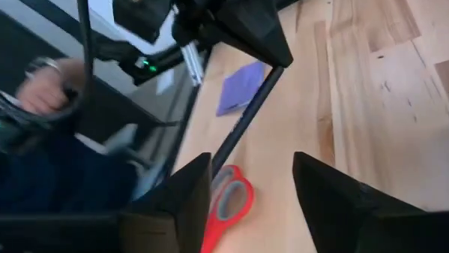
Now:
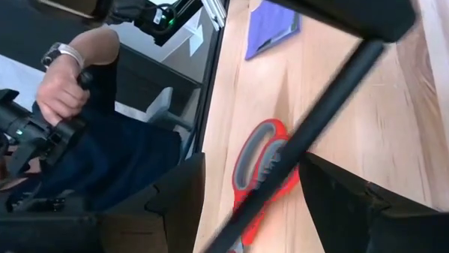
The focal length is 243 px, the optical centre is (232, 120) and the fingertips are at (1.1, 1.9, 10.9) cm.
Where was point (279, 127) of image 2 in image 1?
[237, 171]
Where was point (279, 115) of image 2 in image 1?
[237, 163]
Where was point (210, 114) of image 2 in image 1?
[180, 157]
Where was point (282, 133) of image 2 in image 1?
[240, 176]
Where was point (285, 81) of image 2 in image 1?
[245, 138]
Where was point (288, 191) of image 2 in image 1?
[243, 217]
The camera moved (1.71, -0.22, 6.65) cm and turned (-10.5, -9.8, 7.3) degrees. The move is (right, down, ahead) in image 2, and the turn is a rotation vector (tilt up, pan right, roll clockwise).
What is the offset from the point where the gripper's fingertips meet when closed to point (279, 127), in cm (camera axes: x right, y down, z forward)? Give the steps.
In image 1: (237, 171)
Lens distortion: small
Corrected for the turn = (237, 171) rotated by (10.5, 9.8, -7.3) degrees = (282, 123)
Shift in y = 123 - 127 = -4 px, too small to triangulate
Estimated depth ≈ 20.1 cm
Right of the camera = (x - centre x) × depth / focal length = (279 - 232) × 20.1 / 243 = 3.9 cm
Down from the camera = (y - centre y) × depth / focal length = (127 - 120) × 20.1 / 243 = 0.6 cm
Offset = (right, down, depth) - fingertips = (3.9, 0.6, 20.1) - (1.1, 1.9, 10.9) = (2.8, -1.3, 9.2) cm
Would the fingertips close on that exact spot? no
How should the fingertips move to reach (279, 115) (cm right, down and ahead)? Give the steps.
In image 1: (237, 163)
Lens distortion: small
Corrected for the turn = (237, 163) rotated by (10.5, 9.8, -7.3) degrees = (281, 115)
Shift in x = 281 - 279 = 2 px, too small to triangulate
Estimated depth ≈ 21.4 cm
Right of the camera = (x - centre x) × depth / focal length = (279 - 232) × 21.4 / 243 = 4.1 cm
Down from the camera = (y - centre y) × depth / focal length = (115 - 120) × 21.4 / 243 = -0.4 cm
Offset = (right, down, depth) - fingertips = (4.1, -0.4, 21.4) - (1.1, 1.9, 10.9) = (3.0, -2.3, 10.5) cm
Would the fingertips close on that exact spot? no
